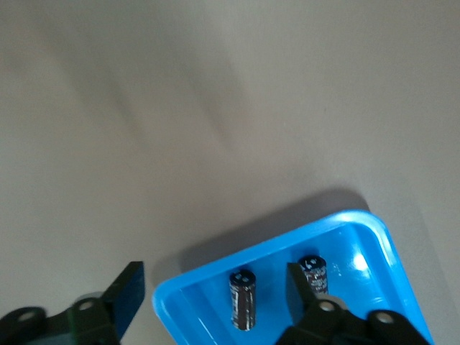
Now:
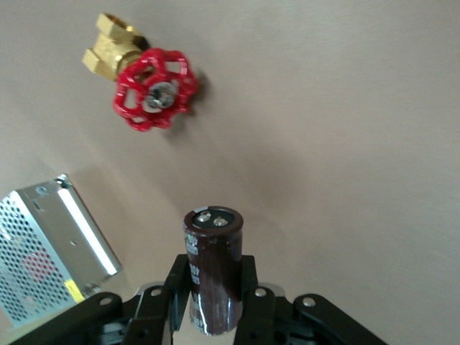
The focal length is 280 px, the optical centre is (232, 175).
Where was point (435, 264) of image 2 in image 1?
[227, 16]
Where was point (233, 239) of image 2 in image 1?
moved
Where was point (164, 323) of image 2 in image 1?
on the gripper
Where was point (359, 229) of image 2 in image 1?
out of view
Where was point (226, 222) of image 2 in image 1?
moved
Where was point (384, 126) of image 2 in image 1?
out of view
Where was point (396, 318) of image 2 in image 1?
[202, 61]
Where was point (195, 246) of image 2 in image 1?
moved
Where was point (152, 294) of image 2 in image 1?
on the gripper
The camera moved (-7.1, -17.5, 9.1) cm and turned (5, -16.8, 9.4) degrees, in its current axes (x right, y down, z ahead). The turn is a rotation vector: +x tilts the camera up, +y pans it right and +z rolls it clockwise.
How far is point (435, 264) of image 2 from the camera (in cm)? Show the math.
In image 1: (227, 16)
Lens distortion: small
Corrected for the turn = (227, 16) rotated by (-5, 16.8, -9.4) degrees = (285, 40)
Disparity in y = 40 − 264 = -224 px
Pixels from centre = 40 − 175 = -135 px
Depth = (focal length × move down − pixels from centre × move ahead) / disparity = (280 × (-17.5) − (-135) × 9.1) / (-224) = (-4900 − (-1228.5)) / (-224) = -3671.5 / (-224) = 16.4 cm
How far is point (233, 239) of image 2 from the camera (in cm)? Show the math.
In image 1: it moved, so can't triangulate
Estimated depth ≈ 13.2 cm
